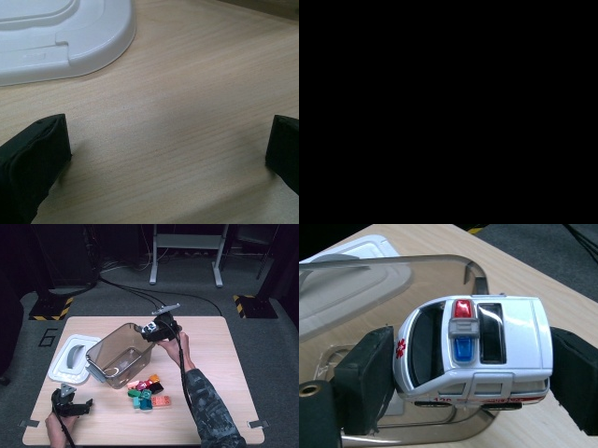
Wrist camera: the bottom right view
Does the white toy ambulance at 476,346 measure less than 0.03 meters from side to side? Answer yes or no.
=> no
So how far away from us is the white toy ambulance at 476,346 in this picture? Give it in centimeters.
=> 7.6
